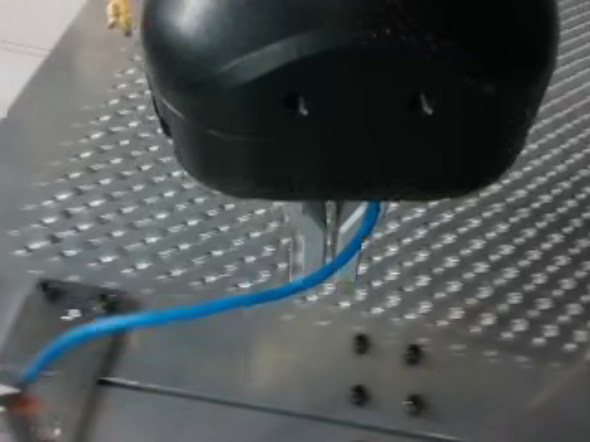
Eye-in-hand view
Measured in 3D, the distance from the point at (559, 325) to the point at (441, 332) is 80 mm.
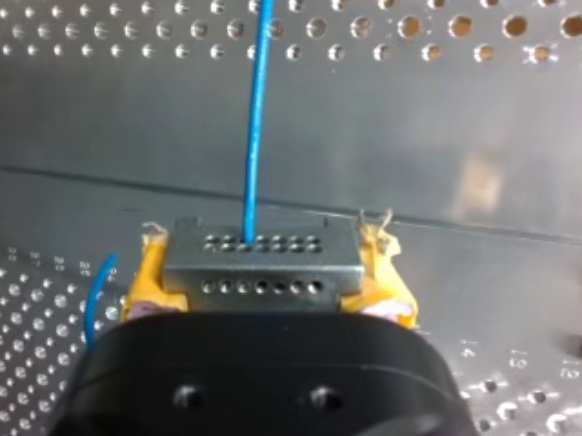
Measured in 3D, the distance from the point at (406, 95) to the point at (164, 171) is 131 mm.
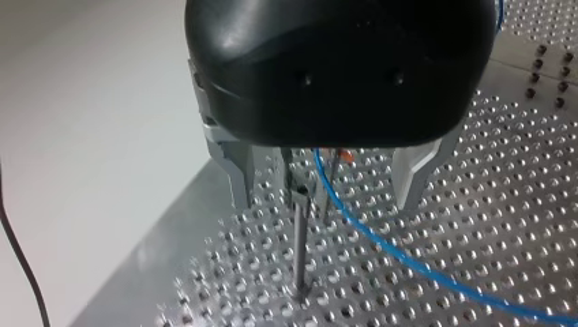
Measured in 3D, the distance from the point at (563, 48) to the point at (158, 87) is 489 mm.
